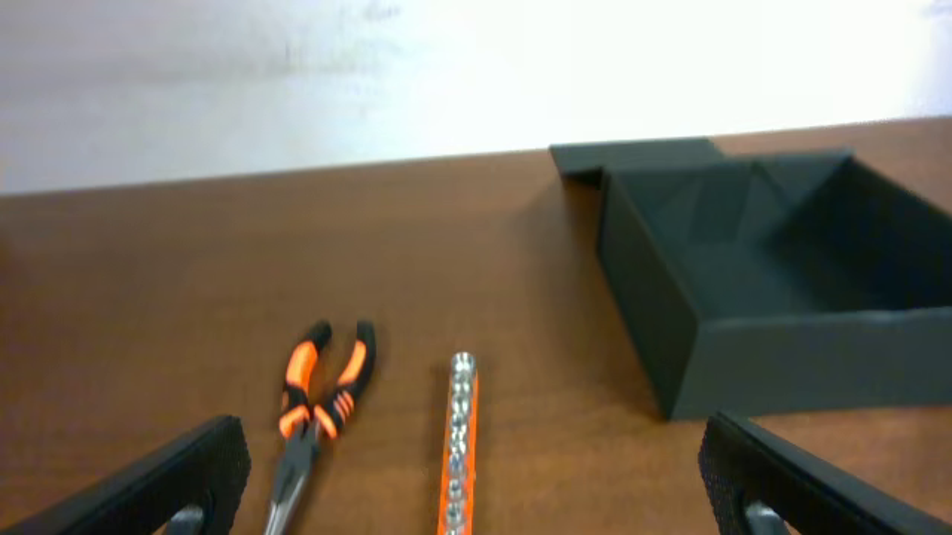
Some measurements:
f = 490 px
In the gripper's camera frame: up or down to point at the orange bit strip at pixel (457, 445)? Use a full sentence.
Seen from the hand camera, aiming at the orange bit strip at pixel (457, 445) calls for a shift down.
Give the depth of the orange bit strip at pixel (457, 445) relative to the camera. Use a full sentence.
The orange bit strip at pixel (457, 445) appears at a camera distance of 26.1 cm.
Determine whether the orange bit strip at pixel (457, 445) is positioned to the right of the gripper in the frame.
No.
